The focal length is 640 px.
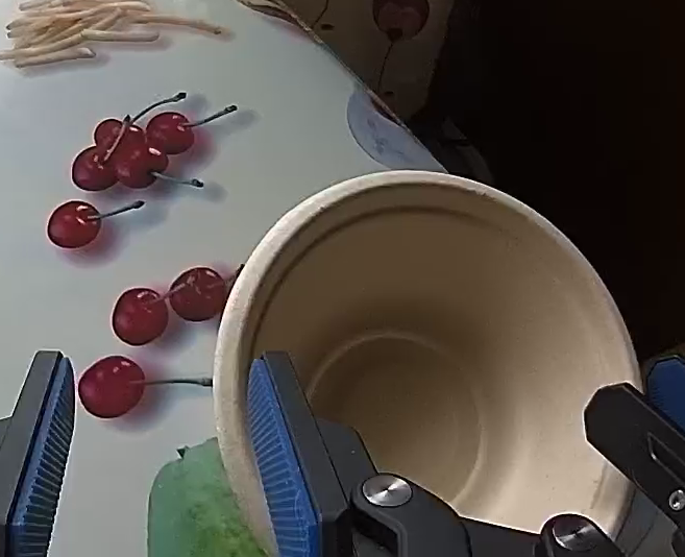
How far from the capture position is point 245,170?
230mm

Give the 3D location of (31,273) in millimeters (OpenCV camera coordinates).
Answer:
(-96, 0, 184)

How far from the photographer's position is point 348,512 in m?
0.08

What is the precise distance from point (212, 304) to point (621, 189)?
30.12 inches

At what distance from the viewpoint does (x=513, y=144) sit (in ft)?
2.92

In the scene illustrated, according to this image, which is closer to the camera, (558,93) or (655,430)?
(655,430)

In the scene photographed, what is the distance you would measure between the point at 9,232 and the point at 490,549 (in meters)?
0.17

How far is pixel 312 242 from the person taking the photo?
0.17 m

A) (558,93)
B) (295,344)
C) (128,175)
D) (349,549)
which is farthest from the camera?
(558,93)

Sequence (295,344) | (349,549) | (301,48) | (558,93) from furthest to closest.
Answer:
(558,93) → (301,48) → (295,344) → (349,549)

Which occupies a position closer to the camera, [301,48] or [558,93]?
[301,48]

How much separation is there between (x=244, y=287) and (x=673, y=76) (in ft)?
2.50

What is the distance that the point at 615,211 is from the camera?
0.84 m

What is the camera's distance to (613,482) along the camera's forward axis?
0.557 ft

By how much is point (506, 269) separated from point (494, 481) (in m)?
0.07

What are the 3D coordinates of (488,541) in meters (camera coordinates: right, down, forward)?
(0.021, 0.035, 0.080)

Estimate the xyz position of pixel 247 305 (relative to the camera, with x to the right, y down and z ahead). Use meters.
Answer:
(-0.023, 0.006, 0.152)

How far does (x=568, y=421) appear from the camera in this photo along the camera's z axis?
193 mm

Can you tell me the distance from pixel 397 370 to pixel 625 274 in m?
0.77

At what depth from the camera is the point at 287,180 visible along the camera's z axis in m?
0.23

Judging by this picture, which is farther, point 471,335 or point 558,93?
point 558,93

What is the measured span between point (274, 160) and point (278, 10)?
0.313 ft

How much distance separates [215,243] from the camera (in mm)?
213
